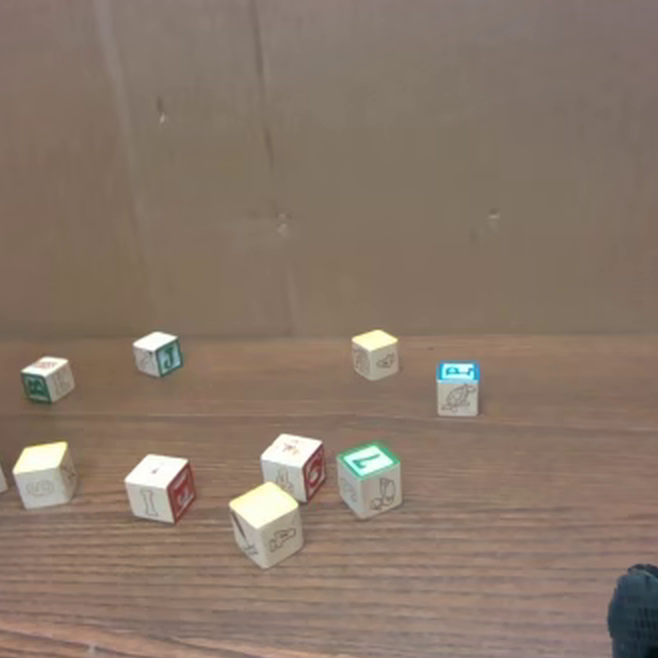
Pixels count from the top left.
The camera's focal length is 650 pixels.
Question: Pulling a string tight with the wooden cube @ (265, 509) as the anchor and the pale cube @ (43, 467) as the far end, which way does it stretch in the image, left or right?
Answer: left

Question: A sideways reach starts at the pale cube @ (43, 467) and ends at the blue-faced cube @ (457, 373). Which image direction is that, right or left?
Answer: right

Question: Held up as a printed transparency and seen from its reverse side, which side of the wooden cube @ (265, 509) would the blue-faced cube @ (457, 373) be on, left or right?
Answer: left

Question: Viewing this photo on a small screen that starts at the top and scrolls down, which of the blue-faced cube @ (457, 373) or the wooden cube @ (265, 509) comes into view last?
Answer: the wooden cube

